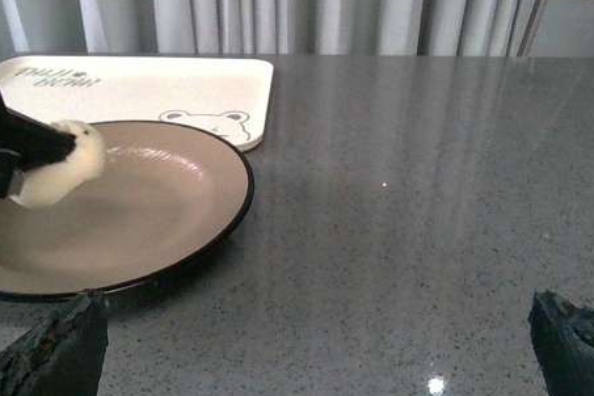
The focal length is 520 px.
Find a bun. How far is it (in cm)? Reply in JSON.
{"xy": [62, 169], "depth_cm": 33.2}
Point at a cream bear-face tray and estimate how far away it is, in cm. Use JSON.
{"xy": [148, 84], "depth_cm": 67.5}
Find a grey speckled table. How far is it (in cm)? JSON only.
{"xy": [435, 197], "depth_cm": 44.3}
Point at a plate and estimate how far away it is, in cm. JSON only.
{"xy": [161, 223], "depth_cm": 37.7}
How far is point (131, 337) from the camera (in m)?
0.31
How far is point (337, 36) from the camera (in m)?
0.79
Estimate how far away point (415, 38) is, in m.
0.79
